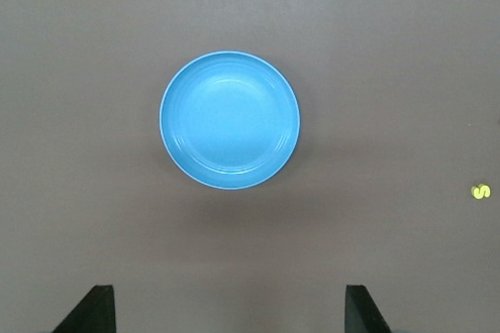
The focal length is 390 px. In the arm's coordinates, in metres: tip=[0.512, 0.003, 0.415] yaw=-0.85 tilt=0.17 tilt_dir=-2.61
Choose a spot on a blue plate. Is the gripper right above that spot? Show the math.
Blue plate: pixel (228, 118)
Spot straight below the gripper: (257, 117)
Offset right in the picture ≈ -0.041 m
Offset up in the picture ≈ -0.001 m
Picture right, in the arm's axes = (cos(yaw), sin(yaw)) = (cos(-0.85), sin(-0.85)) = (0.660, -0.751)
Picture up, in the arm's axes = (-sin(yaw), cos(yaw)) = (0.751, 0.660)
Move = offset right × picture right + offset up × picture up = -0.041 × (0.660, -0.751) + (-0.001) × (0.751, 0.660) = (-0.028, 0.030) m
Target = tip + move = (0.512, 0.003) + (-0.028, 0.030) = (0.484, 0.033) m
Distance to move = √((-0.028)² + 0.030²) = 0.041 m
Lined up (within 0.02 m)? 0.041 ≥ 0.02, so no
